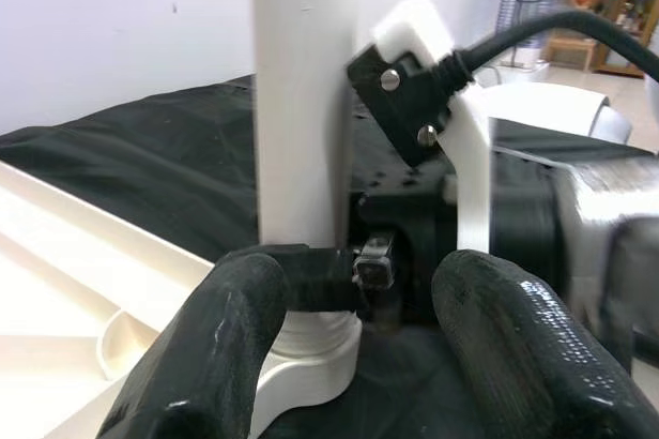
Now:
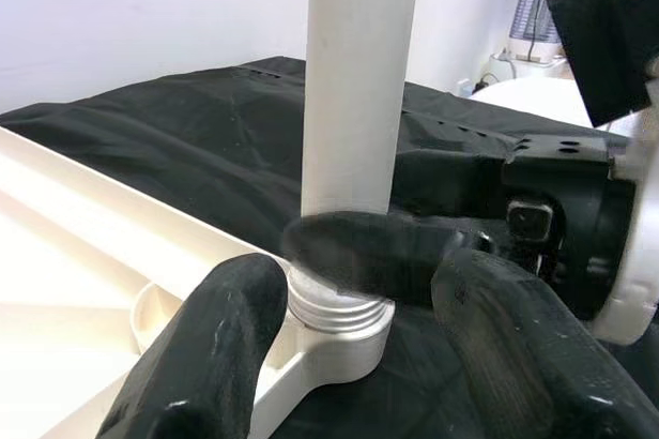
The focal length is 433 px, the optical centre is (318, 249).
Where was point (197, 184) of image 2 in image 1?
[181, 202]
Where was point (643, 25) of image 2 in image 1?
moved
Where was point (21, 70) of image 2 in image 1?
[9, 95]
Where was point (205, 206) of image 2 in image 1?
[189, 223]
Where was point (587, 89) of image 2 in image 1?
moved
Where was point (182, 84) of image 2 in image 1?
[167, 103]
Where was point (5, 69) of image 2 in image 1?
out of view
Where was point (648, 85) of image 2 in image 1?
moved
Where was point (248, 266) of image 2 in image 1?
on the gripper
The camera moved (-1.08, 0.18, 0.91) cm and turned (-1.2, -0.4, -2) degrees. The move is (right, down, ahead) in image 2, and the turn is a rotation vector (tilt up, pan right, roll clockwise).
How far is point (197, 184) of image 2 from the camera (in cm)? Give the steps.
Match in image 1: (181, 202)
Lens distortion: small
Without the rotation = (181, 202) rotated by (1.2, 0.4, 2) degrees = (186, 188)
Parallax in x = 186 - 197 = -11 px
Pixels from centre = 186 - 318 = -132 px
Depth = (focal length · move right - pixels from centre · move ahead) / parallax = (433 · (-1.08) - (-132) · 0.91) / (-11) = (-467.64 - (-120.12)) / (-11) = -347.52 / (-11) = 31.6 cm
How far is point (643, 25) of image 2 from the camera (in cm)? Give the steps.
Match in image 1: it moved, so can't triangulate
Depth ≈ 10.4 cm
